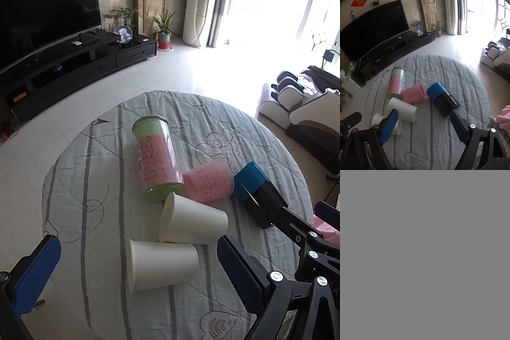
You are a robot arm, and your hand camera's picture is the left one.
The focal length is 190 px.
1. Given the pink cup at column 209, row 184 and the point at column 41, row 84, return the one closer to the camera.
the pink cup at column 209, row 184
2. Need the closer of the point at column 202, row 77 and the point at column 58, row 266 to the camera.
the point at column 58, row 266
3. how far the tall green-and-pink cup at column 157, row 161 from the pink cup at column 209, row 184
Give it in meters.
0.084 m
4. At what distance from the camera does the tall green-and-pink cup at column 157, row 161 appear (meters)?
0.269 m
